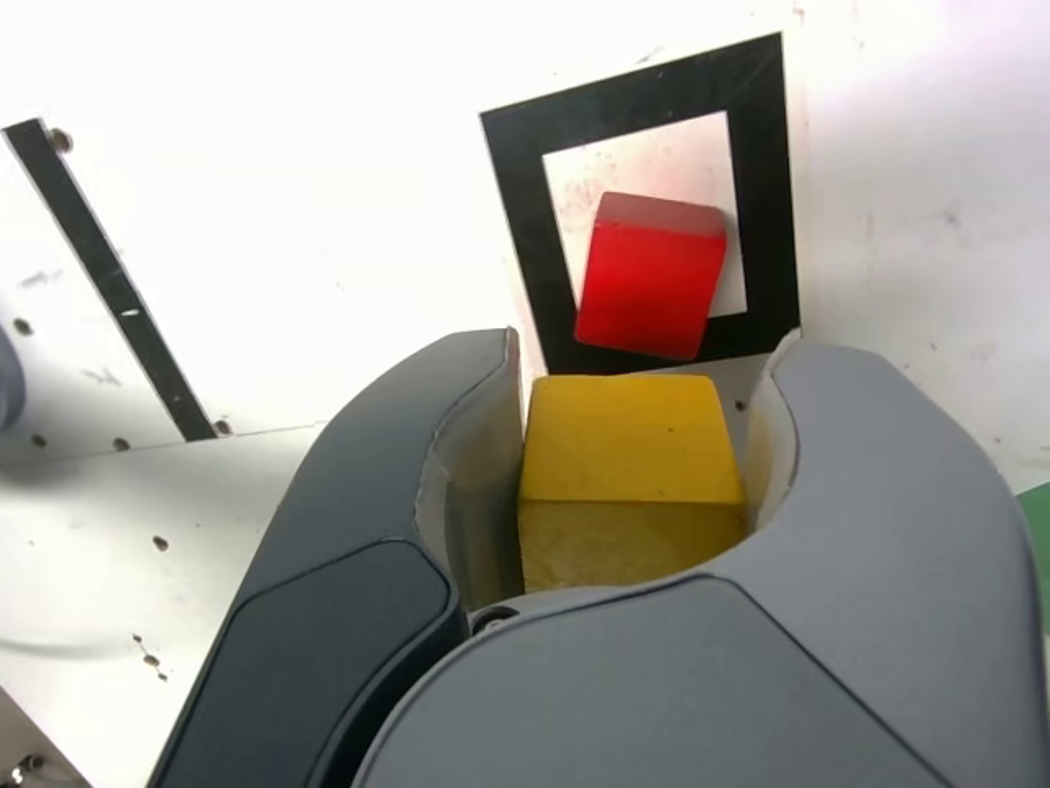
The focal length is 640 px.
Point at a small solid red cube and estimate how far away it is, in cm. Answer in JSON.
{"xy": [658, 250], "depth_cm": 19.2}
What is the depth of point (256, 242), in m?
0.256
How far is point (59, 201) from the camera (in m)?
0.263
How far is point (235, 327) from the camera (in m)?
0.278
